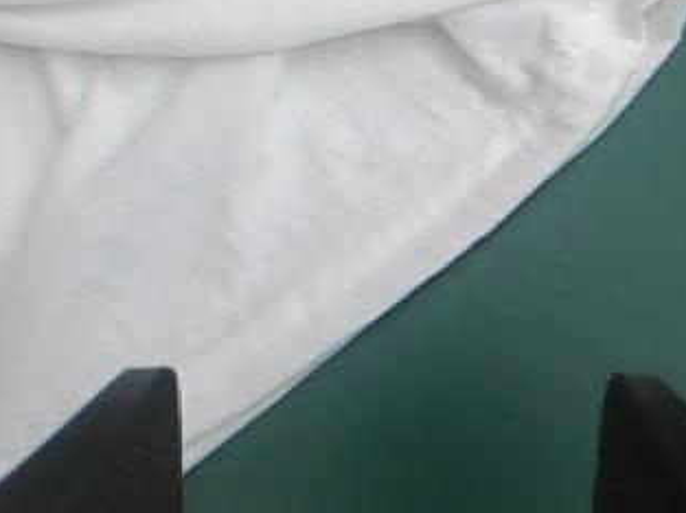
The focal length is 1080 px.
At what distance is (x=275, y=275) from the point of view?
0.273 metres

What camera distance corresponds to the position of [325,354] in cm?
27.1

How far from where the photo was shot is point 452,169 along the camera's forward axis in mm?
274

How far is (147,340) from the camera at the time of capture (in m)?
0.273

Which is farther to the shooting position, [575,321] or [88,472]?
[575,321]

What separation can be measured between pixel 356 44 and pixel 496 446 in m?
0.109

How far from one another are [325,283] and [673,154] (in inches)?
3.72

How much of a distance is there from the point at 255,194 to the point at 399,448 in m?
0.073

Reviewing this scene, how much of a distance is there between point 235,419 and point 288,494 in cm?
2.2

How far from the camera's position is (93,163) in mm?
283

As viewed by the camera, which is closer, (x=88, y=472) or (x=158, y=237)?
(x=88, y=472)

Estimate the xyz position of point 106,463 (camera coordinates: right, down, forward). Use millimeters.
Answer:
(-21, 18, 97)

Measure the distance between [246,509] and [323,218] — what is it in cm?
7.3

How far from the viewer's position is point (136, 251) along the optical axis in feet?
0.911

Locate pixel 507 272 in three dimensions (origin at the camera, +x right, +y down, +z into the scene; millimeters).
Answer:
(41, 4, 273)

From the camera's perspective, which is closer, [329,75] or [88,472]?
[88,472]

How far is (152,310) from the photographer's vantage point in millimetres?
274

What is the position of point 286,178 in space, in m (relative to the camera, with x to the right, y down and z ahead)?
(-0.015, -0.020, 0.278)

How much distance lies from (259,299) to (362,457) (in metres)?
0.046

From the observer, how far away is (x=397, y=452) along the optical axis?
268 mm

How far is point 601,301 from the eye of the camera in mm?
269
